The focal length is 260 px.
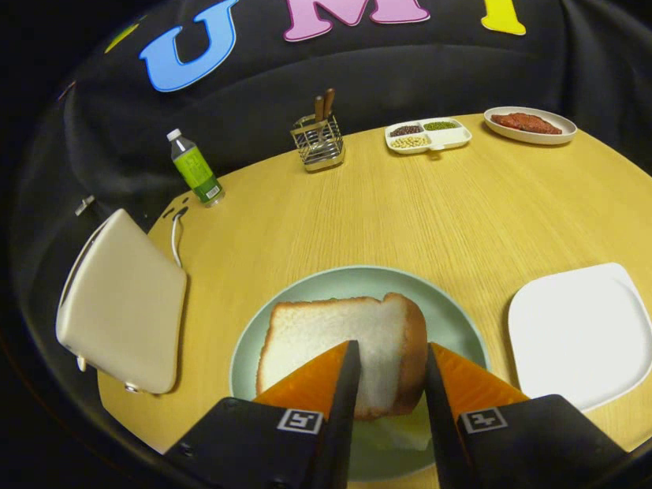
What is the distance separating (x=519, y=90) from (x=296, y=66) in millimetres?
584

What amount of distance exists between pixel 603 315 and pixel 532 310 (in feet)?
0.241

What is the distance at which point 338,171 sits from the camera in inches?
16.59

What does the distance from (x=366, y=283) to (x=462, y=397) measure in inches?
5.67

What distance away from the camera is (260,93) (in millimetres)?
520

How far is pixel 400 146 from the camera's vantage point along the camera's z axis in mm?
396

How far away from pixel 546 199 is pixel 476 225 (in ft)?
0.360

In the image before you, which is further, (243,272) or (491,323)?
(243,272)

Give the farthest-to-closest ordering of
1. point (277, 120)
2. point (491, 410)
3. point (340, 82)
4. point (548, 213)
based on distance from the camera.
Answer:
1. point (277, 120)
2. point (340, 82)
3. point (548, 213)
4. point (491, 410)

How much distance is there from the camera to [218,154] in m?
0.646

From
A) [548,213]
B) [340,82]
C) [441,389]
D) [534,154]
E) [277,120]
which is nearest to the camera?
[441,389]

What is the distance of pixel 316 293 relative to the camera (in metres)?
0.224

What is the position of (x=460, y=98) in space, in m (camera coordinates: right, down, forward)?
(0.308, -0.430, 0.487)

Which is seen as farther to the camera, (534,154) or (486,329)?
(534,154)

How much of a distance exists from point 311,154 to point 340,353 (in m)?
0.399

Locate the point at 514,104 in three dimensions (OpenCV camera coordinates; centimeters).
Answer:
(47.4, -45.4, 46.2)

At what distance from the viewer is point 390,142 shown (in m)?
0.413

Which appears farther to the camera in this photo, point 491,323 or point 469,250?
point 469,250

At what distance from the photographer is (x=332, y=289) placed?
0.730 feet

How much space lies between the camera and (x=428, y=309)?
0.183m

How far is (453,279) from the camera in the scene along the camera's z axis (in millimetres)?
203

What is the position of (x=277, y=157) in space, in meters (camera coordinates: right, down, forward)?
(-0.130, -0.239, 0.595)

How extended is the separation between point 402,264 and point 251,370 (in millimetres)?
174
